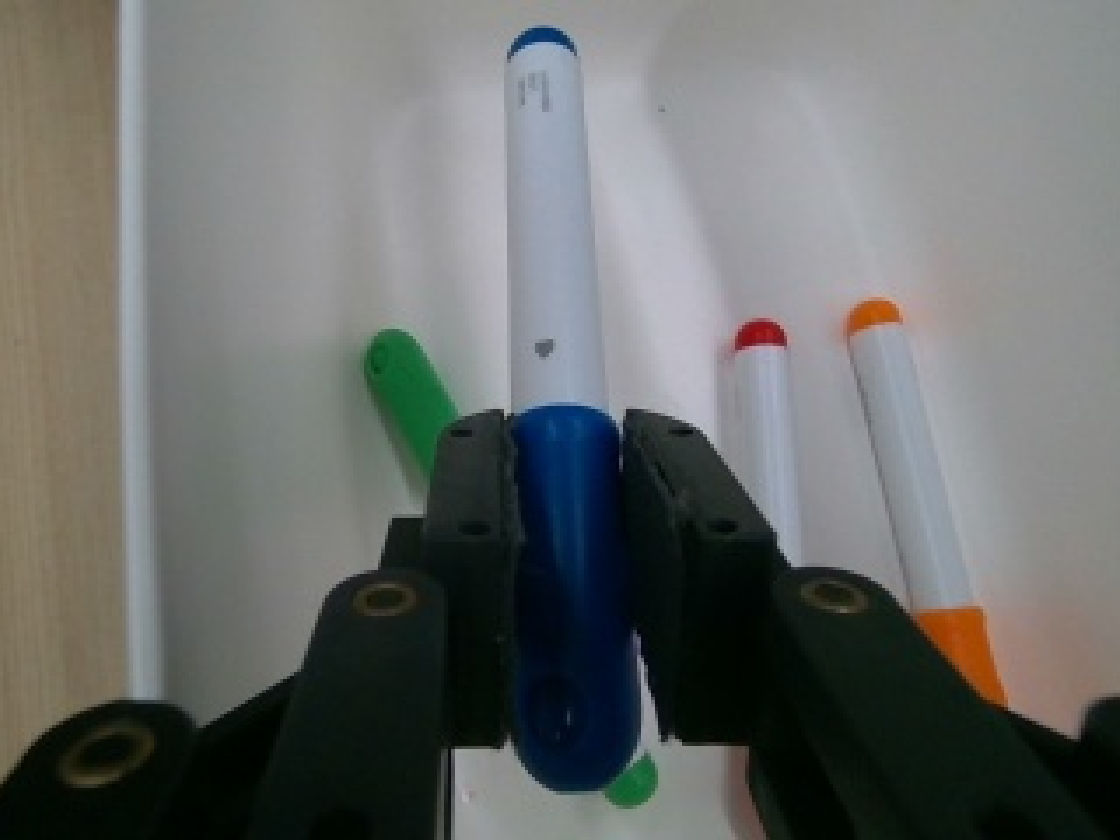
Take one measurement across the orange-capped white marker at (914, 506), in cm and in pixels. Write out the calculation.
Physical size ≈ 1.5 cm
Opposite edges: (889, 514), (947, 498)
Apparent size = sqrt((947 - 889)^2 + (514 - 498)^2) = 60 px
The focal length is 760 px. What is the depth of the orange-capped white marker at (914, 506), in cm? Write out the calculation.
Distance from the camera = focal length * physical size / apparent size = 760 * 1.5 / 60 = 19.0 cm
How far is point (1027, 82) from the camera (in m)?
0.182
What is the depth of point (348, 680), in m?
0.058
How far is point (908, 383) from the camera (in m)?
0.208
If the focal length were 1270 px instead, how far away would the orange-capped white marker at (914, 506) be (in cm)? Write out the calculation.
Distance from the camera = focal length * physical size / apparent size = 1270 * 1.5 / 60 = 31.8 cm
